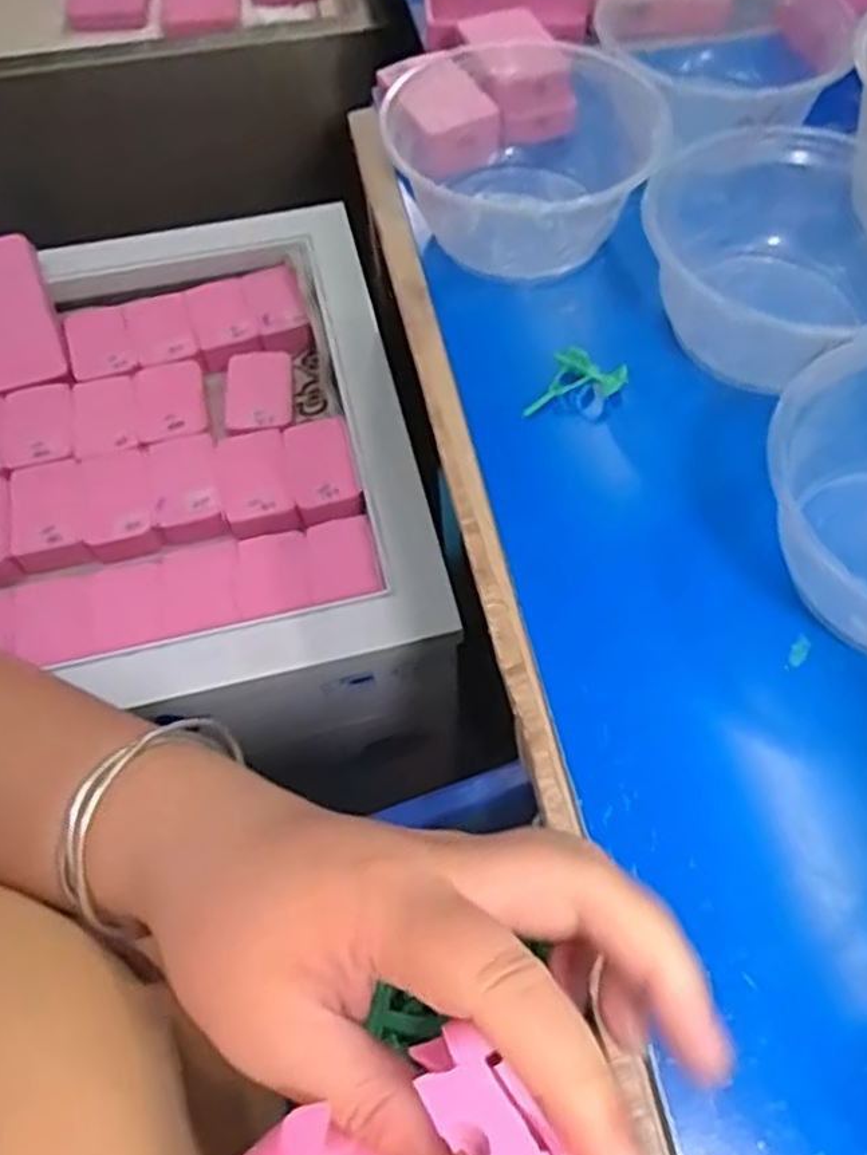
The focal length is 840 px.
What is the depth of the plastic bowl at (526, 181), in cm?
43.7
